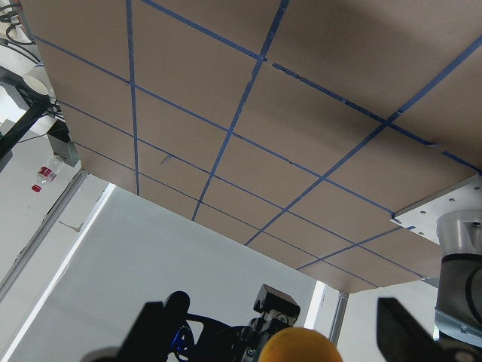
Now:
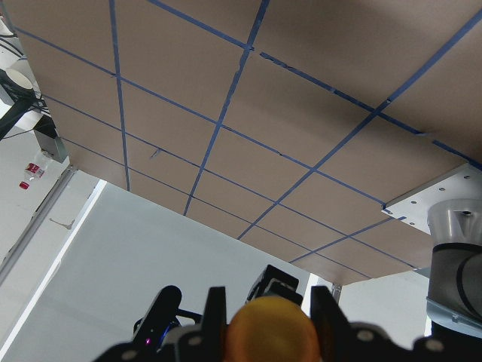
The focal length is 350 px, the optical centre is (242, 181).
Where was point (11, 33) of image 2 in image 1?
[29, 41]
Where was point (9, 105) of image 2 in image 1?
[24, 110]
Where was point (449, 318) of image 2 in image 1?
[458, 329]
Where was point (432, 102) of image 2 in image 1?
[443, 114]
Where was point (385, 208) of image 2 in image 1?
[394, 217]
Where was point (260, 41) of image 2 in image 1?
[273, 53]
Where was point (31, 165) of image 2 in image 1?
[43, 168]
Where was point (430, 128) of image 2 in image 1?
[440, 139]
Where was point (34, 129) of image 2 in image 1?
[47, 133]
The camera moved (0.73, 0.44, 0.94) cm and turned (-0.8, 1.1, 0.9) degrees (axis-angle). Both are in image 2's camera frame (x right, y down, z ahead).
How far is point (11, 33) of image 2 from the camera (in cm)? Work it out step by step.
Same point in image 1: (29, 41)
Lens distortion: small
With the camera's turn undone = (29, 41) rotated by (0.8, -1.1, -0.9) degrees = (16, 37)
Disparity in x = 16 - 11 = 5 px, too small to triangulate
Depth: about 84.1 cm
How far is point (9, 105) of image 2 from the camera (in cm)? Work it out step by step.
Same point in image 1: (24, 110)
Lens distortion: small
With the camera's turn undone = (24, 110) rotated by (0.8, -1.1, -0.9) degrees = (13, 108)
Disparity in x = 13 - 9 = 4 px, too small to triangulate
Depth: about 120.7 cm
